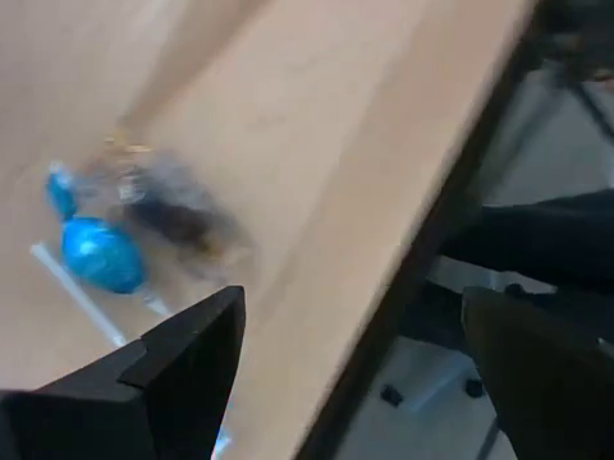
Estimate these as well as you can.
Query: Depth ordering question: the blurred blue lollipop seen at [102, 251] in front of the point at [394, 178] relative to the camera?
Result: yes
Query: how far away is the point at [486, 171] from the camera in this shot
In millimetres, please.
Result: It's about 211 millimetres away.
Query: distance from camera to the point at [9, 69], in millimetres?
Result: Somewhere near 120 millimetres.
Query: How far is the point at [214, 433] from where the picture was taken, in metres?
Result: 0.085 metres or so.
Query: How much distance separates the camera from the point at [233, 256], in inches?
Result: Maybe 6.2 inches.
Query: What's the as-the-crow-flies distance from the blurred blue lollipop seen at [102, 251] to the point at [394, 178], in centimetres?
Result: roughly 12.1 centimetres
